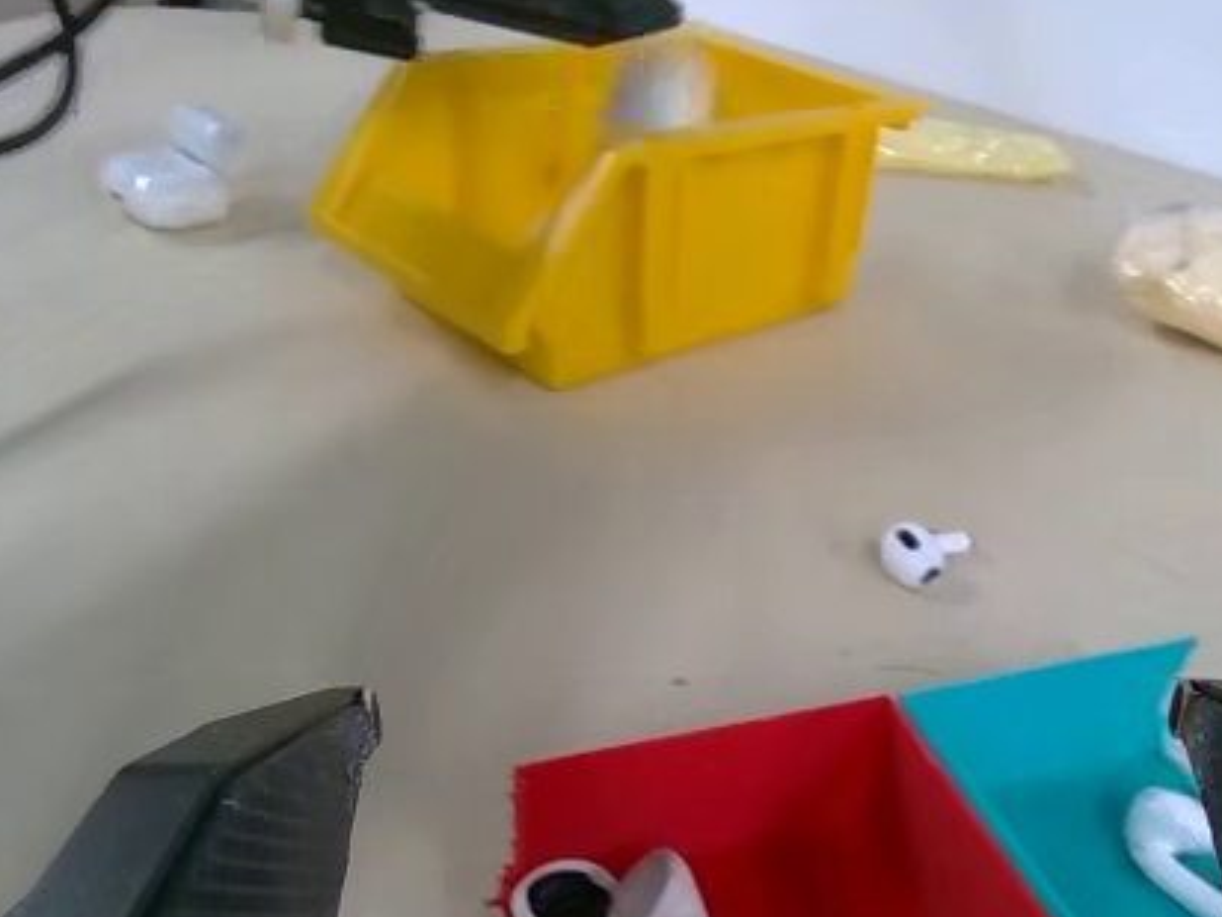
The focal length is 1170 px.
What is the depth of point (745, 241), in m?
0.409
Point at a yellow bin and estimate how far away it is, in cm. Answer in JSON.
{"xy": [591, 259], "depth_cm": 36.5}
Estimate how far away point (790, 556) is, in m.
0.344
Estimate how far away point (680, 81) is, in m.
0.433
